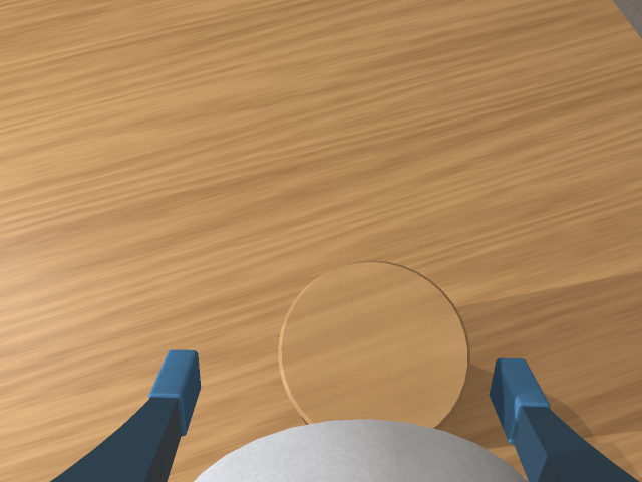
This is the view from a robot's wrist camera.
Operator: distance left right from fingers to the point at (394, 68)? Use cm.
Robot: Right by 3.1 cm.
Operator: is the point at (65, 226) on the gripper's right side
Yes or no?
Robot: No.
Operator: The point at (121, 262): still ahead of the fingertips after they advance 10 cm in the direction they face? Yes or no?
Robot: No.
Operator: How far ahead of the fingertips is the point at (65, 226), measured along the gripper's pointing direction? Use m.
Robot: About 0.100 m.
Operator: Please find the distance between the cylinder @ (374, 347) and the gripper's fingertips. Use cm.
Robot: About 2.3 cm.
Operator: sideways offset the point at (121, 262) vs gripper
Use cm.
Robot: Left by 10.1 cm.
